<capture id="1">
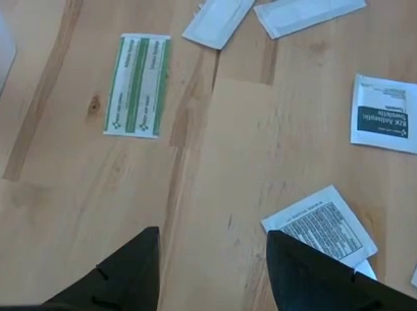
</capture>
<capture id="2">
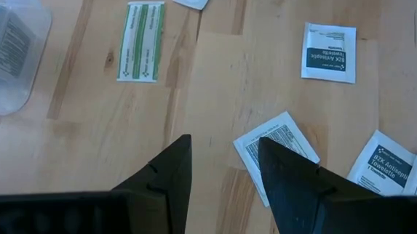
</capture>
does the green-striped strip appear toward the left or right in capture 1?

left

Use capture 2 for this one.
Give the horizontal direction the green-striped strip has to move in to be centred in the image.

right

